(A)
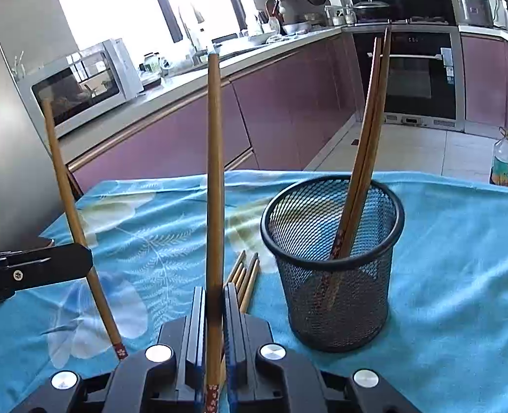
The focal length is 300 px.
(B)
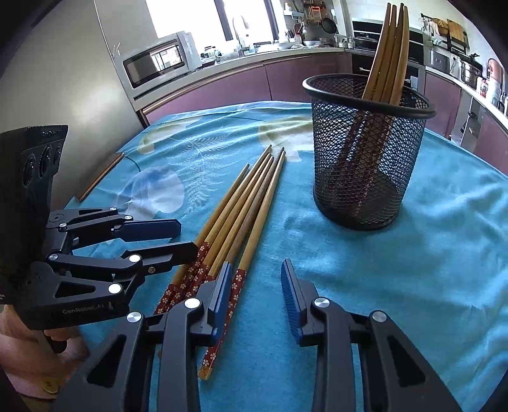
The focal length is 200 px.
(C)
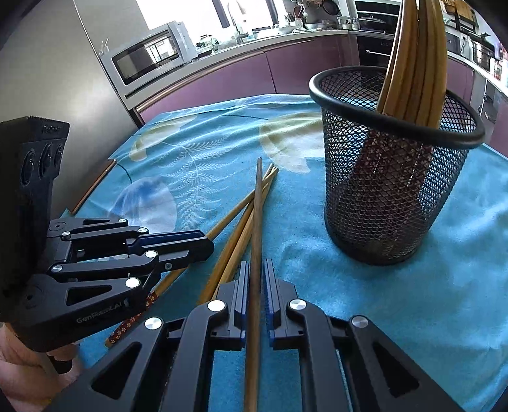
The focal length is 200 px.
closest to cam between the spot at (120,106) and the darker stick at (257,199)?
the darker stick at (257,199)
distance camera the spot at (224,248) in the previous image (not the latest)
0.14 meters
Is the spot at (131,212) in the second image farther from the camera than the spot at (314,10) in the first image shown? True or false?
false
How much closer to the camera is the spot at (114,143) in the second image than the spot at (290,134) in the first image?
1.10 meters
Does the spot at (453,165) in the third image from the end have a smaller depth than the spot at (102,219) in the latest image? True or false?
false
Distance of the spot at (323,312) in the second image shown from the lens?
0.07 meters
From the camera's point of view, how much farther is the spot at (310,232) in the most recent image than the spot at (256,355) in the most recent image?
0.06 meters
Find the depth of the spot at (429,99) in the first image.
1.88 meters
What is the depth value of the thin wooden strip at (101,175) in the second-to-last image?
0.32 meters
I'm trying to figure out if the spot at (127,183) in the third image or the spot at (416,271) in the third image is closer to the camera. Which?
the spot at (416,271) in the third image
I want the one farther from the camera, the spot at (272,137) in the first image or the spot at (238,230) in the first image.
the spot at (272,137) in the first image
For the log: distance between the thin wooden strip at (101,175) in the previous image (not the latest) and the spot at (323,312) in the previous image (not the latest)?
0.45 meters
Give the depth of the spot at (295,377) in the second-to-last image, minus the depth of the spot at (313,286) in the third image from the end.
-0.08 meters
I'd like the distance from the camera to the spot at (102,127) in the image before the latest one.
0.41 meters
